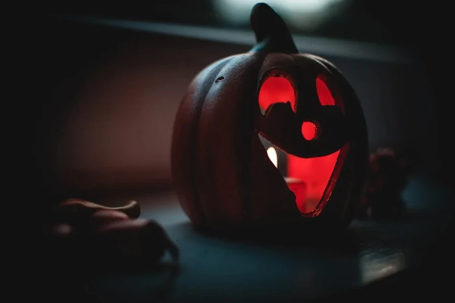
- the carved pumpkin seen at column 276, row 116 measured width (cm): 15.4
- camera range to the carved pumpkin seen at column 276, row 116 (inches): 17.5
